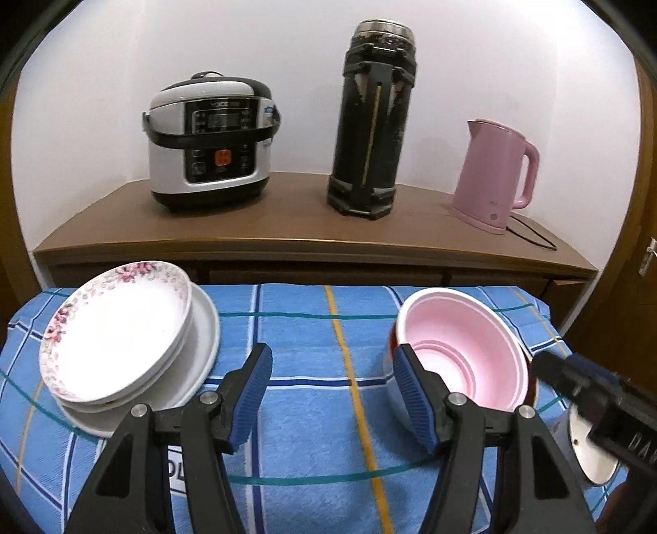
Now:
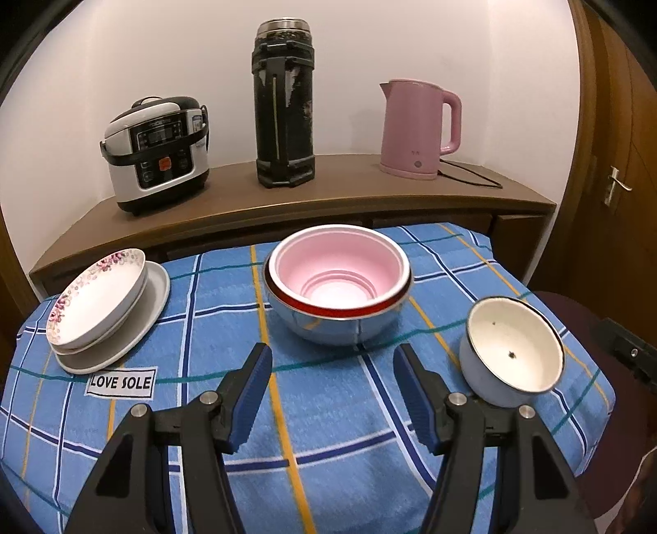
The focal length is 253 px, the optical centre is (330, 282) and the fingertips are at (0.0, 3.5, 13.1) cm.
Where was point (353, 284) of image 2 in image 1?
[447, 359]
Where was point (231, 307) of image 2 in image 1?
[315, 381]
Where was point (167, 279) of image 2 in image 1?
[215, 316]
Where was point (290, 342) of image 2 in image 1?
[394, 435]
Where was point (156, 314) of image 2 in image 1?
[203, 370]
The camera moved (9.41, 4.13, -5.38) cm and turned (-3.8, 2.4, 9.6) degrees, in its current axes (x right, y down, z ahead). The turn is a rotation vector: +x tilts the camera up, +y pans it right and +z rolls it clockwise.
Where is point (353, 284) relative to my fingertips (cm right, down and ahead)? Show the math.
In image 1: (447, 359)
Lens distortion: too large to triangulate
Estimated depth ≈ 25.9 cm
Right of the camera = (x − centre x) × depth / focal length = (353 − 330) × 25.9 / 253 = 2.4 cm
Down from the camera = (y − centre y) × depth / focal length = (284 − 282) × 25.9 / 253 = 0.2 cm
From the fingertips = (right, down, depth) − fingertips = (2.4, 0.2, 25.9) − (0.0, 3.5, 13.1) = (2.4, -3.3, 12.8) cm
Between the fingers? no
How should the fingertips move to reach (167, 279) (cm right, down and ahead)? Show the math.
In image 1: (215, 316)
Lens distortion: too large to triangulate
Estimated depth ≈ 27.1 cm
Right of the camera ≈ -20.6 cm
Down from the camera ≈ -0.5 cm
From the fingertips = (right, down, depth) − fingertips = (-20.6, -0.5, 27.1) − (0.0, 3.5, 13.1) = (-20.6, -4.0, 14.0) cm
Between the fingers? no
